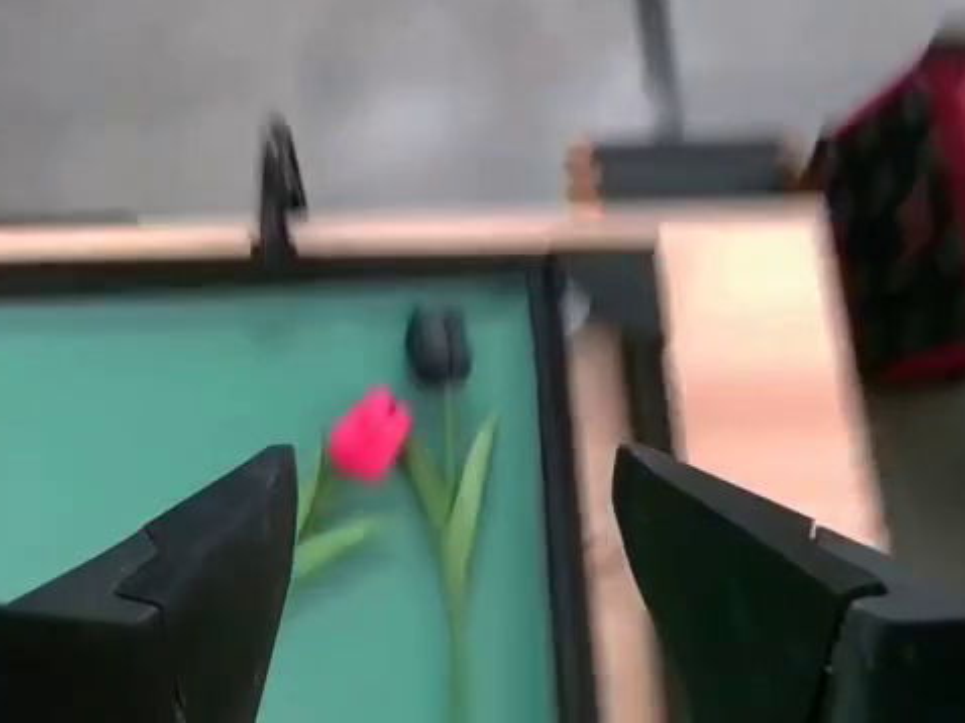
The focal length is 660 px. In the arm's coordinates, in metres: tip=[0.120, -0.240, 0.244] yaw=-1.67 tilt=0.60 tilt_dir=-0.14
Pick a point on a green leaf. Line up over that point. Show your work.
Green leaf: pixel (461, 532)
Where the gripper would land: (416, 503)
Offset right in the image ≈ 0.025 m
Offset up in the image ≈ -0.015 m
Image right, in the arm's axes = (cos(yaw), sin(yaw)) = (cos(-1.67), sin(-1.67)) = (-0.099, -0.995)
Image up, in the arm's axes = (-sin(yaw), cos(yaw)) = (0.995, -0.099)
Move = offset right * image right + offset up * image up = 0.025 * (-0.099, -0.995) + (-0.015) * (0.995, -0.099) = (-0.017, -0.023) m
Target = tip + move = (0.120, -0.240) + (-0.017, -0.023) = (0.103, -0.263) m
Length of the move = sqrt((-0.017)^2 + (-0.023)^2) = 0.029 m
Already lined up (within 0.02 m)? 0.029 >= 0.02, so no
